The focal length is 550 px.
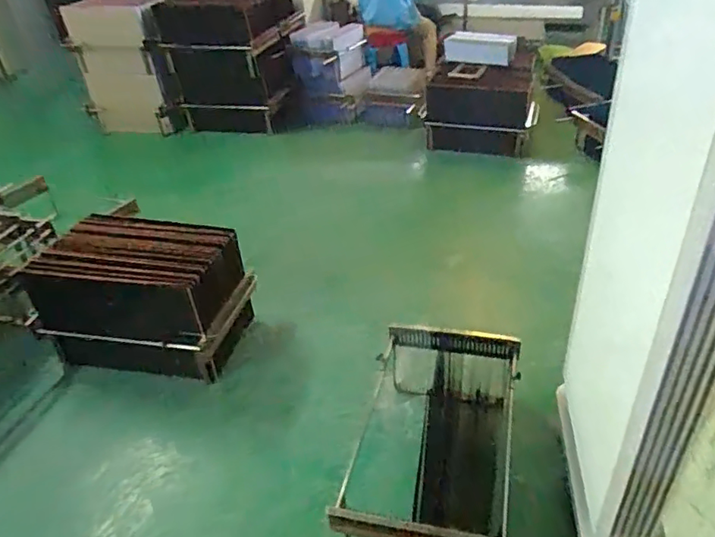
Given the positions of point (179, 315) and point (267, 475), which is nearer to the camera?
point (267, 475)

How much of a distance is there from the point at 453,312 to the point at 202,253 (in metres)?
1.092

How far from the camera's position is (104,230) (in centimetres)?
210.7

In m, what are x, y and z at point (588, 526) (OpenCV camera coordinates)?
(0.588, 0.650, 1.369)

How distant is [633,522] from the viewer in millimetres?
1154

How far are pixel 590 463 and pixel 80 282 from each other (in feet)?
5.889

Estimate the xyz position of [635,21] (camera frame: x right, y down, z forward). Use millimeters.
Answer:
(701, -623, 1290)

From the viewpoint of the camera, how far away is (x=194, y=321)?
1.945 meters

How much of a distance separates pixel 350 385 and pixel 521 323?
2.500ft

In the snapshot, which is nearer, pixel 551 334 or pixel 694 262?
pixel 694 262

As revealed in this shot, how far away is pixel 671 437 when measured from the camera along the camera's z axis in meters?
0.964

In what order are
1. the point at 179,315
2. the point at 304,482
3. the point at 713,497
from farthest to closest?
the point at 179,315
the point at 304,482
the point at 713,497

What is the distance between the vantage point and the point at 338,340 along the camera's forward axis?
81.21 inches

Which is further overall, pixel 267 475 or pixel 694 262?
pixel 267 475

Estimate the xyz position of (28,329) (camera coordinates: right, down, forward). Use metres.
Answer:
(-1.186, 0.216, 2.139)

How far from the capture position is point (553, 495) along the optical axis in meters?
1.567

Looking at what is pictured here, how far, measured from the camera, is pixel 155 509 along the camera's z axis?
173.4 cm

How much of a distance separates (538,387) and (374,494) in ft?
2.263

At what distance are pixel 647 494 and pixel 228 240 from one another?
1484 millimetres

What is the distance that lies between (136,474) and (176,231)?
0.817 m

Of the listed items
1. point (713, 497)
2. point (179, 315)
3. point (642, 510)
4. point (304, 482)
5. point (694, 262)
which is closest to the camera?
point (713, 497)

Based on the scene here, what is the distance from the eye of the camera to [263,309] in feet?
7.885

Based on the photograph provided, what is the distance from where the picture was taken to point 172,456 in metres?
1.884
